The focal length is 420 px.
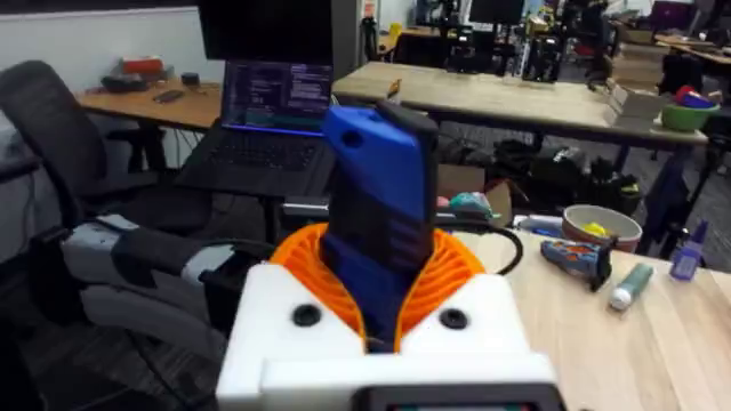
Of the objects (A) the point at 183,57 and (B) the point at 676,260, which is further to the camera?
(A) the point at 183,57

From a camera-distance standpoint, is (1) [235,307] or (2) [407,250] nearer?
(2) [407,250]

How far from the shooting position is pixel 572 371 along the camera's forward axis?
0.552 m

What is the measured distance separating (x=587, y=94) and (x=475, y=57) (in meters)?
0.677

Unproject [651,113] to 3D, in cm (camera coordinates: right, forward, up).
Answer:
(124.5, 185.0, 38.1)

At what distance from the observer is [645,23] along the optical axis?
518.5cm

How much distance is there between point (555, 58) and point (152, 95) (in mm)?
2367

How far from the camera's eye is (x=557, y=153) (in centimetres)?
249.9

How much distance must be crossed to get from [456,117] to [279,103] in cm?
110.5

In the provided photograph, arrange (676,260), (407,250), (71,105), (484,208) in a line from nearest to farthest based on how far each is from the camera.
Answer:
(407,250) < (676,260) < (484,208) < (71,105)

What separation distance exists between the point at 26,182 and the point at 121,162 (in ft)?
1.344

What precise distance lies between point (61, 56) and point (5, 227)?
805 millimetres

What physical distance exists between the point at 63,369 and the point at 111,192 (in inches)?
24.84

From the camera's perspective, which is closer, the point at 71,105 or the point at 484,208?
the point at 484,208

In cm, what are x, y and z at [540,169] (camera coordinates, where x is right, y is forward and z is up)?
(98.0, 240.5, 17.2)

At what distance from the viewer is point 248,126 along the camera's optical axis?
1151 mm

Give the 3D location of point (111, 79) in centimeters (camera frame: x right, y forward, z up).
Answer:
(-124.5, 200.6, 57.8)

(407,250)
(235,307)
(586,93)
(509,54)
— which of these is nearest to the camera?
(407,250)

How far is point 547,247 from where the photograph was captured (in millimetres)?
775

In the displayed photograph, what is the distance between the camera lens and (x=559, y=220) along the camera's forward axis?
3.449ft

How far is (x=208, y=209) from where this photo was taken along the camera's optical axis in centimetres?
169.1

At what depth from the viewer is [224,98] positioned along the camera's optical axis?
1162mm

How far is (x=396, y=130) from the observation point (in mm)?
156
